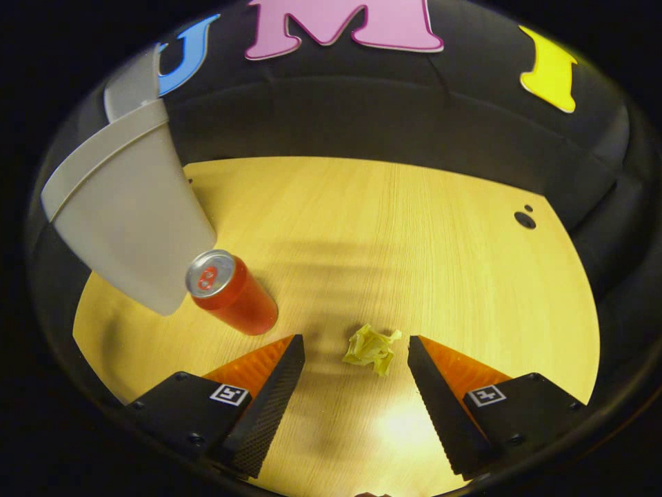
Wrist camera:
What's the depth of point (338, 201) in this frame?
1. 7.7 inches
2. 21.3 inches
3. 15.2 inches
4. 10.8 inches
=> 3
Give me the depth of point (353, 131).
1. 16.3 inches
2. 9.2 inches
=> 1
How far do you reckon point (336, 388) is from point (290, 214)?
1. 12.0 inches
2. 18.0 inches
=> 1
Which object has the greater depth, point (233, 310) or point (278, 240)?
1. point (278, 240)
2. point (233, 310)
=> 1
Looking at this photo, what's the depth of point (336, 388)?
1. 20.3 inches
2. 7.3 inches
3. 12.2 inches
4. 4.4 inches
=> 2
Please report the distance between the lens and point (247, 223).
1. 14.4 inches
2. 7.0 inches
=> 1
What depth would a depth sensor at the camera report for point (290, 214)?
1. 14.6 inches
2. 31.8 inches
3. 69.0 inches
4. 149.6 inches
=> 1
